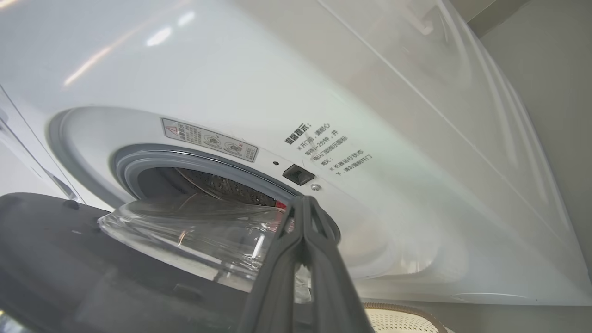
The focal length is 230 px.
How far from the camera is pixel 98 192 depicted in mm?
309

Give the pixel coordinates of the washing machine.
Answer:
(323,92)

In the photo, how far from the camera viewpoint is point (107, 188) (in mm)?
309

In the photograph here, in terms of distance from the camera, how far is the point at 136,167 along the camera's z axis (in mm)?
241

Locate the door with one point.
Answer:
(69, 259)
